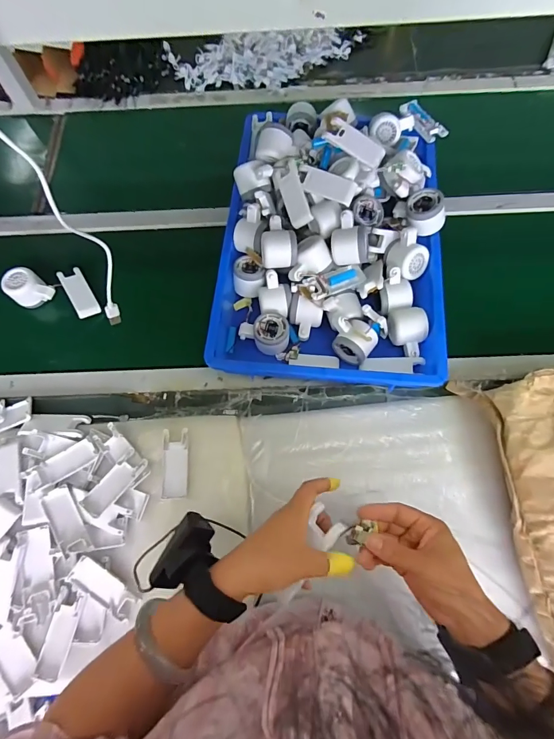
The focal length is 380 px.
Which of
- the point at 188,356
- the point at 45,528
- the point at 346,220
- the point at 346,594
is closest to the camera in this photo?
the point at 346,594

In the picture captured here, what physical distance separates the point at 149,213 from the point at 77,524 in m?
0.599

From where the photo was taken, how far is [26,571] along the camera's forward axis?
0.520 metres

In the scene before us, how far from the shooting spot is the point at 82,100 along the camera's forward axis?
0.887 meters

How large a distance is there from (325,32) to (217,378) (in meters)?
0.876

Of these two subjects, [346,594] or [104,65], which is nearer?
[346,594]

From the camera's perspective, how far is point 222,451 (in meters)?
0.597

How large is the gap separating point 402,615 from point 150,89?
1.126m

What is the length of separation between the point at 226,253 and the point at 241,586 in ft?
1.654

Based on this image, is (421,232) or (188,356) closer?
(421,232)

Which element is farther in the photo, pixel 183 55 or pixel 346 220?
pixel 183 55

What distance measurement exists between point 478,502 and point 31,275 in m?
0.820

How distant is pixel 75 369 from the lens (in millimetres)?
689

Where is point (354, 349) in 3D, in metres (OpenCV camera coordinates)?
(0.123, -0.032, 0.613)

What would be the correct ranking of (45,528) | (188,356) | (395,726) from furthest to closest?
1. (188,356)
2. (45,528)
3. (395,726)

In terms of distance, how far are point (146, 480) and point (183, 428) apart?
0.092 meters

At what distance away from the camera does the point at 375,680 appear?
0.288m

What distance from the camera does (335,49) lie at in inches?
36.33

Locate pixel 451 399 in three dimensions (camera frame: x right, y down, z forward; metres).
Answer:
(0.276, 0.048, 0.607)

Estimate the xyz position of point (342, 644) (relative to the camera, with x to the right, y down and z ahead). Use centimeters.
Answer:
(5.5, 23.4, 32.7)

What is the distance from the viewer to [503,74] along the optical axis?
2.902ft

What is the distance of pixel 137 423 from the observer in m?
0.601

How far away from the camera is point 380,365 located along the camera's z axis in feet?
2.044
